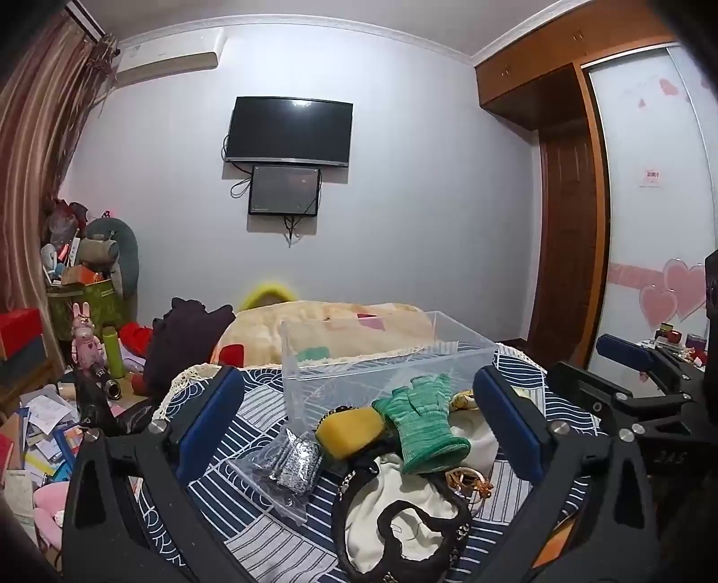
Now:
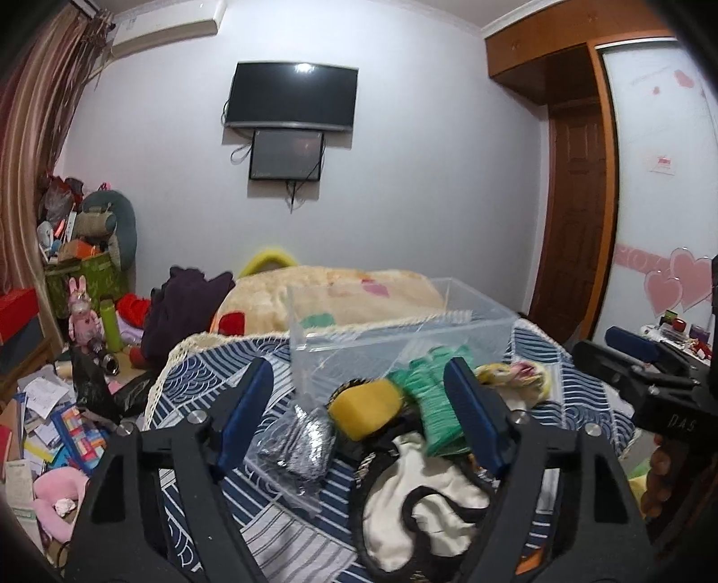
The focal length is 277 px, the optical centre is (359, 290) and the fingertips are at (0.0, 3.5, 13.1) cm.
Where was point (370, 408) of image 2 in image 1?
[352, 431]
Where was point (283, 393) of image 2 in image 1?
[277, 419]
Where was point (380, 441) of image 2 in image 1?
[360, 460]
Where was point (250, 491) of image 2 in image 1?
[245, 503]
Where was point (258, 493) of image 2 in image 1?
[252, 505]
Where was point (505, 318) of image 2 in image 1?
[488, 348]
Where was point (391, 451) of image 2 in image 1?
[370, 469]
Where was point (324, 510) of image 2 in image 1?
[310, 520]
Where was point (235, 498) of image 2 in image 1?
[231, 509]
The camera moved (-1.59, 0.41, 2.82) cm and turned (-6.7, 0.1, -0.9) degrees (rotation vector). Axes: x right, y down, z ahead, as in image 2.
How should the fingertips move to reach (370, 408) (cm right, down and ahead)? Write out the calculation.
In image 1: (352, 431)
Lens distortion: too large to triangulate
Estimated depth ≈ 19.2 cm
Right of the camera ≈ 0.8 cm
Down from the camera ≈ 8.8 cm
Offset = (right, down, depth) - fingertips = (0.8, 8.8, 19.2) - (0.0, 3.5, 13.1) = (0.8, 5.3, 6.1) cm
Between the fingers? no
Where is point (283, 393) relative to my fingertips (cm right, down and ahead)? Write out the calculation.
In image 1: (277, 419)
Lens distortion: too large to triangulate
Estimated depth ≈ 27.3 cm
Right of the camera ≈ -8.1 cm
Down from the camera ≈ 11.0 cm
Offset = (right, down, depth) - fingertips = (-8.1, 11.0, 27.3) - (0.0, 3.5, 13.1) = (-8.1, 7.5, 14.2) cm
Between the fingers? no
